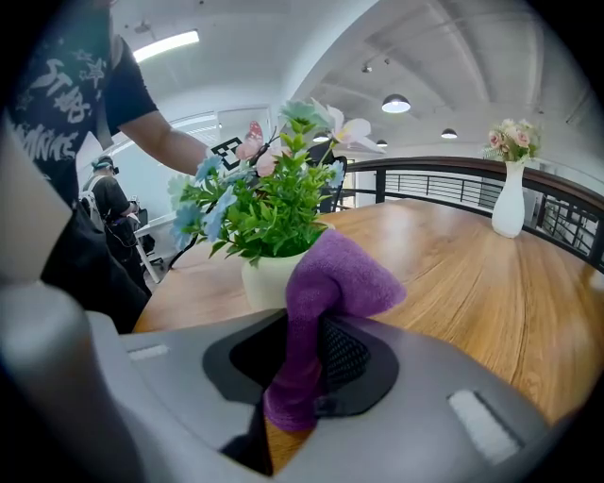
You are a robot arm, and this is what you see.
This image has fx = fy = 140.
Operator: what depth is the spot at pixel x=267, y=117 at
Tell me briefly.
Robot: 2.17 m or so.
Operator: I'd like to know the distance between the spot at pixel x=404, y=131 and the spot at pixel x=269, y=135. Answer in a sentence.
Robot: It's about 5.15 m.
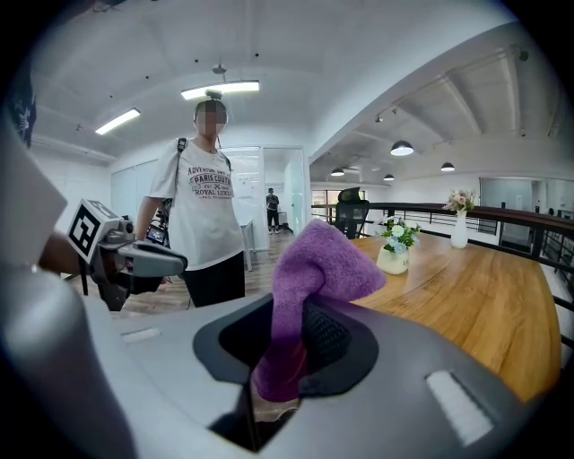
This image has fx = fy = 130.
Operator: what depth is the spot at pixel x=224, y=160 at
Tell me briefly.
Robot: 0.72 m or so.
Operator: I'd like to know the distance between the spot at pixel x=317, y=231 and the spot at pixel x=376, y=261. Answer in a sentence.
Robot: It's about 0.54 m.
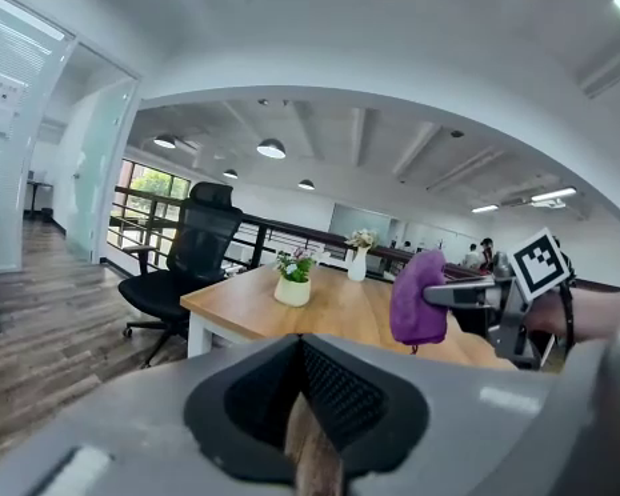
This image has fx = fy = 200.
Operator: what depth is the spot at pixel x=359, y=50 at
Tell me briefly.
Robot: 1.29 m or so.
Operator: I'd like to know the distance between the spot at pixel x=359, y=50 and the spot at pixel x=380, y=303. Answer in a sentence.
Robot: It's about 2.03 m.
